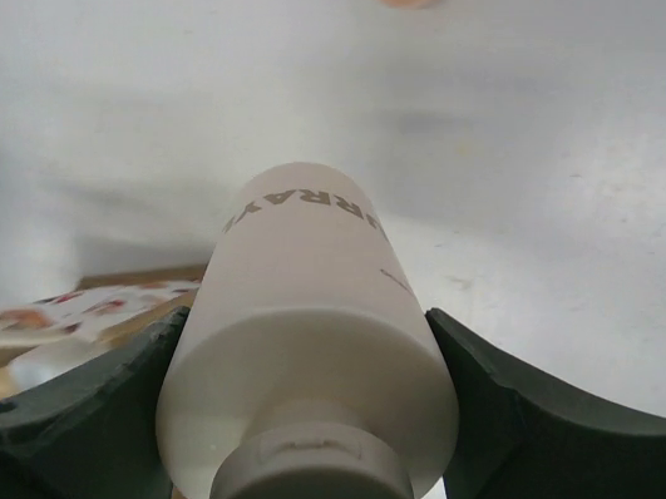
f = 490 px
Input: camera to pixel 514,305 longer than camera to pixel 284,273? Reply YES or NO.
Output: YES
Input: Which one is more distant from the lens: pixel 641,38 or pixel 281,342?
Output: pixel 641,38
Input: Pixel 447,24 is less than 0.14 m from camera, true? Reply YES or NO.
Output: NO
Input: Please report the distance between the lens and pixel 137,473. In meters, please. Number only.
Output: 0.096
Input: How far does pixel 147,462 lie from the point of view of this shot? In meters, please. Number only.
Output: 0.102
